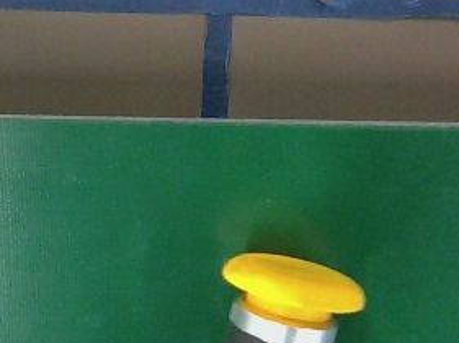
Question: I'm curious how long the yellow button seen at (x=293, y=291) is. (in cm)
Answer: Maybe 4.1cm.

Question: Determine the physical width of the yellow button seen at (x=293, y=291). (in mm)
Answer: 19mm

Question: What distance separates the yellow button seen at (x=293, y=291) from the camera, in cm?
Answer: Estimated at 21.1cm.

